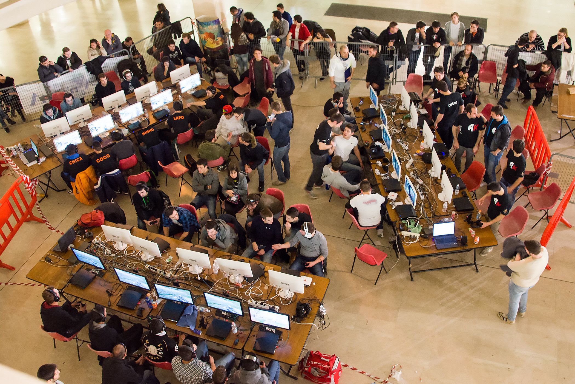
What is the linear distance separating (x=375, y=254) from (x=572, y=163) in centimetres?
433

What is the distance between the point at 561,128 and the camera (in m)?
9.34

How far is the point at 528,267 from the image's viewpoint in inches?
215

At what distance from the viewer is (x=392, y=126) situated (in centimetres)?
845

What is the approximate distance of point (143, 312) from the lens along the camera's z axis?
581cm

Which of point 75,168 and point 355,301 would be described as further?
point 75,168

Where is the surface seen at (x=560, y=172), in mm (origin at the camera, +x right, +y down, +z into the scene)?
(4862, -344, 8094)

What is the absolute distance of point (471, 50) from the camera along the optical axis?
31.1 feet

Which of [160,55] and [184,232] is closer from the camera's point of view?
[184,232]

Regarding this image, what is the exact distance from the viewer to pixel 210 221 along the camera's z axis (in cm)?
625

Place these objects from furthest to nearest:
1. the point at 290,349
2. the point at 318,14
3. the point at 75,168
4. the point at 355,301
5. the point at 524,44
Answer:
1. the point at 318,14
2. the point at 524,44
3. the point at 75,168
4. the point at 355,301
5. the point at 290,349

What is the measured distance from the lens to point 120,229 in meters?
6.25

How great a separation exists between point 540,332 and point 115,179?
23.0 feet

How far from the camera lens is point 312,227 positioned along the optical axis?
604 cm

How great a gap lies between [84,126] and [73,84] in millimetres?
2202

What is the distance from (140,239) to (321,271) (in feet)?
8.48

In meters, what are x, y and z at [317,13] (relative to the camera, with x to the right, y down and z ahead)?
(0.95, -5.67, 14.41)

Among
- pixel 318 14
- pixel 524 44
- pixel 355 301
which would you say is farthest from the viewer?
pixel 318 14

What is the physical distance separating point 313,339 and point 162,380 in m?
2.06

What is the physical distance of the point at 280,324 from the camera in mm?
5348

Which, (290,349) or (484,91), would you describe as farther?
(484,91)

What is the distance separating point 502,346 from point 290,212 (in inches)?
131

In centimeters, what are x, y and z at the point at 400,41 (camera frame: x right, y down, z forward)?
(262, -349, 1052)
